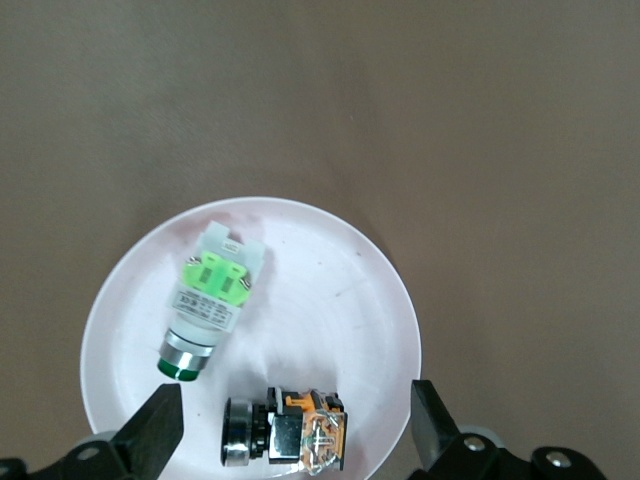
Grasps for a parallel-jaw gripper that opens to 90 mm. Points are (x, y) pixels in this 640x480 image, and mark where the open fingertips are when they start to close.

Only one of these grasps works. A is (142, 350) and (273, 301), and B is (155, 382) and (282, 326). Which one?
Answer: A

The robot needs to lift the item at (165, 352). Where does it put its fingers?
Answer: [[163, 278], [258, 320]]

